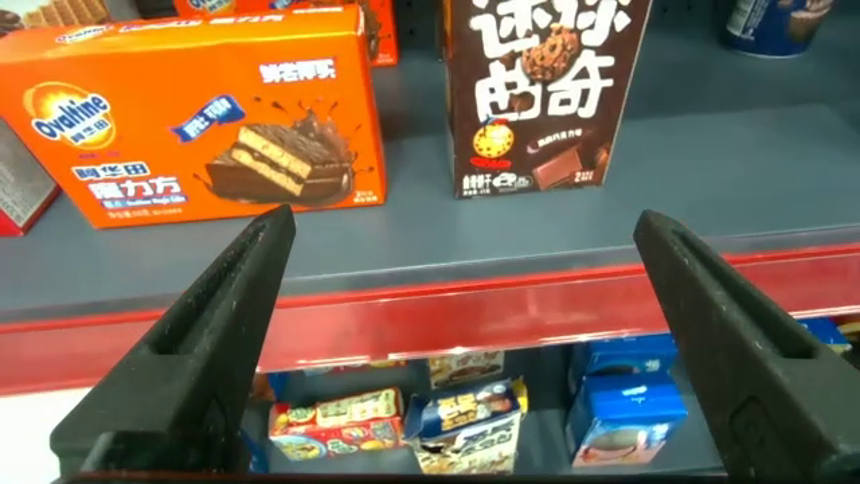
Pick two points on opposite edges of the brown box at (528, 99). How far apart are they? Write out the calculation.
True size ≈ 9.3 cm
Edge pixels: (448, 99), (625, 99)
Size in the image = 625 - 448 = 177 px
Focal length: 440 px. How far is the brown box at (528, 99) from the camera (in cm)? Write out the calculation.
Depth = focal length · true size / size in the image = 440 · 9.3 / 177 = 23.1 cm
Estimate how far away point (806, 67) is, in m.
0.361
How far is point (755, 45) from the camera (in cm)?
37.6
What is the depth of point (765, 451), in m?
0.075
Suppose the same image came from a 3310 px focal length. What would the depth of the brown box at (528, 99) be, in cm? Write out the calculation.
Depth = focal length · true size / size in the image = 3310 · 9.3 / 177 = 173.9 cm
